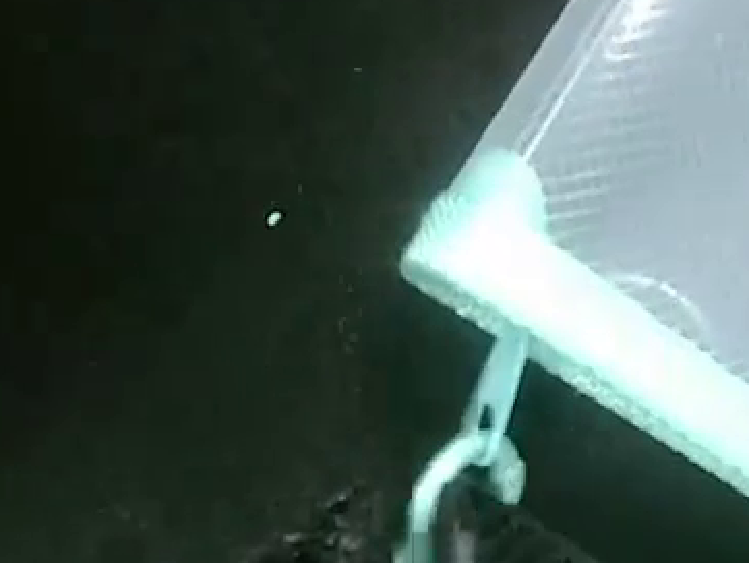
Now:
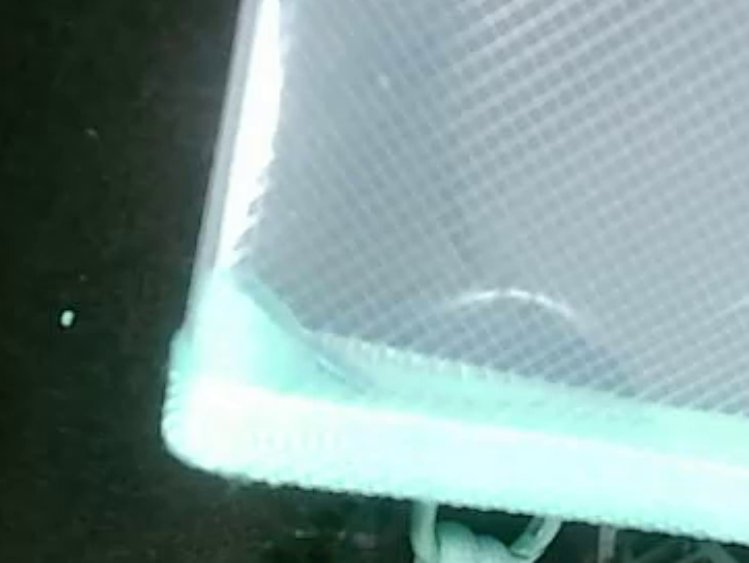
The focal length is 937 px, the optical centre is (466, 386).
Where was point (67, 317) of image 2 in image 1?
[274, 218]
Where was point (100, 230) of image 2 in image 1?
[331, 154]
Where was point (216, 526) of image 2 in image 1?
[329, 459]
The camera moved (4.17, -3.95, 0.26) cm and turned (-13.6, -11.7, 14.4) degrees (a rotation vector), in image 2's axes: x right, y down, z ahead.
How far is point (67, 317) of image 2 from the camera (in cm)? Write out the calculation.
Same point in image 1: (274, 218)
Lens distortion: small
With the camera's turn undone = (274, 218) rotated by (13.6, 11.7, -14.4) degrees = (395, 16)
Disparity in x = 395 - 67 = 328 px
Pixels from centre = 395 - 466 = -71 px
Depth = (focal length * move right - pixels from centre * move ahead) / disparity = (937 * 4.17 - (-71) * 0.26) / 328 = (3907.29 - (-18.46)) / 328 = 3925.75 / 328 = 12.0 cm
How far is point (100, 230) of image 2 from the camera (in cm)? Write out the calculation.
Same point in image 1: (331, 154)
Lens distortion: small
With the camera's turn undone = (331, 154) rotated by (13.6, 11.7, -14.4) degrees = (432, -73)
Disparity in x = 432 - 100 = 332 px
Pixels from centre = 432 - 466 = -34 px
Depth = (focal length * move right - pixels from centre * move ahead) / disparity = (937 * 4.17 - (-34) * 0.26) / 332 = (3907.29 - (-8.84)) / 332 = 3916.13 / 332 = 11.8 cm
